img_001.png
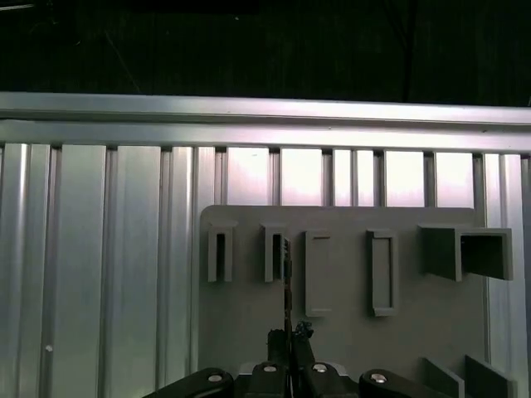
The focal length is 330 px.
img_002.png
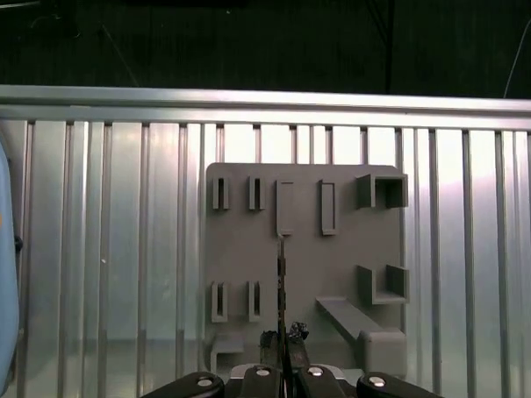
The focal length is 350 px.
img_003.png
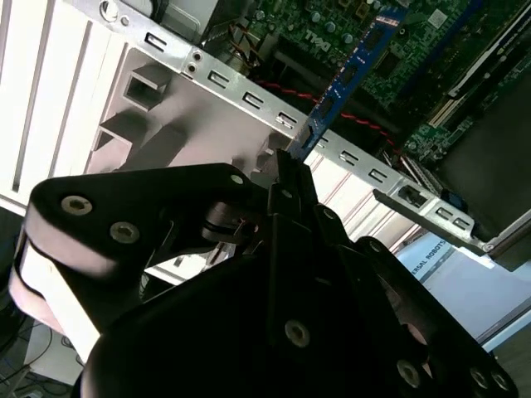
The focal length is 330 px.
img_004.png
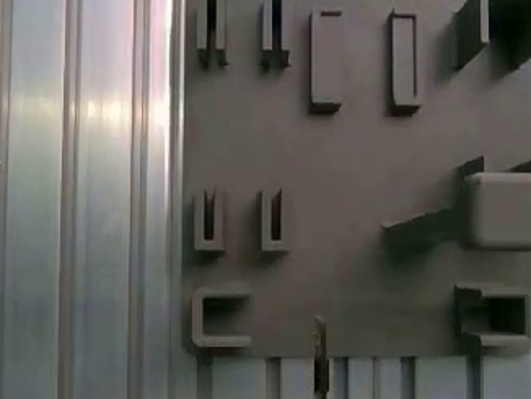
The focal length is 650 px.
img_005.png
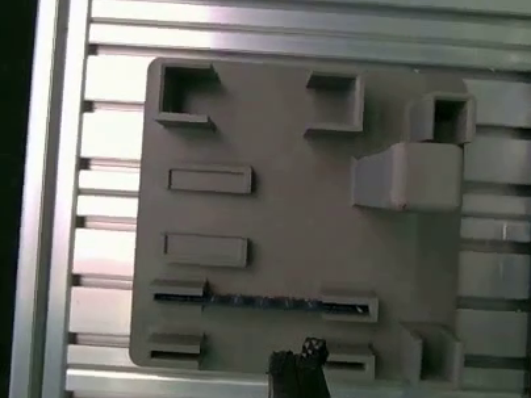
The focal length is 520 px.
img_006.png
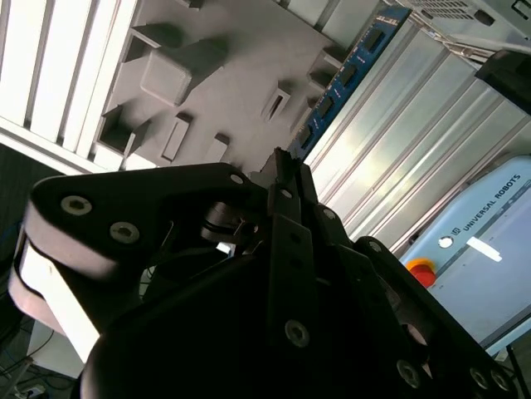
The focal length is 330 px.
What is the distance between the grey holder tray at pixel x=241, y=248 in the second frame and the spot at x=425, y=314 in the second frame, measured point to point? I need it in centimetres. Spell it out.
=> twenty-two centimetres
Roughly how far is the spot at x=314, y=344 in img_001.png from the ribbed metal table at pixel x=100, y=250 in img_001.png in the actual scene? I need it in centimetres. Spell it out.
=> seventeen centimetres
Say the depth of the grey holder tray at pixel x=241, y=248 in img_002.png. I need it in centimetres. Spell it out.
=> thirty-six centimetres
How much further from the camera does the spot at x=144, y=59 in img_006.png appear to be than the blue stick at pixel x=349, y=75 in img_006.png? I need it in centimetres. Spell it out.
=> nineteen centimetres
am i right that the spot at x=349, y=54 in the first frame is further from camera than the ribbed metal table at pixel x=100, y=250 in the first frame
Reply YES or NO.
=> YES
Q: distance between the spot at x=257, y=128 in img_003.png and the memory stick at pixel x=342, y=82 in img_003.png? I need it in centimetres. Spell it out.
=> twenty-three centimetres
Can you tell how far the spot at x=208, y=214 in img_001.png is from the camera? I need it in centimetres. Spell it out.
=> twenty-three centimetres
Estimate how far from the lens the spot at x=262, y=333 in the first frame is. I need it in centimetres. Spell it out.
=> twenty-three centimetres
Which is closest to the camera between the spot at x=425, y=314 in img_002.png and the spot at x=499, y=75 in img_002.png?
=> the spot at x=425, y=314 in img_002.png
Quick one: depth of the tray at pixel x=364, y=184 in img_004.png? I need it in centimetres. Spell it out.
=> thirty-eight centimetres
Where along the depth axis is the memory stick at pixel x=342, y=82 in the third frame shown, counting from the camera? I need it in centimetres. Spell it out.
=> fourteen centimetres
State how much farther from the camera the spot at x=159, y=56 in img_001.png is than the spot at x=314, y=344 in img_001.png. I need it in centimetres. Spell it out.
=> eighty-two centimetres
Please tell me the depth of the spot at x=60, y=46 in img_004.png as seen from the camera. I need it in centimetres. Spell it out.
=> thirty-eight centimetres
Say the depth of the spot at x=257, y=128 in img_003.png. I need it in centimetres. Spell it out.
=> thirty-six centimetres
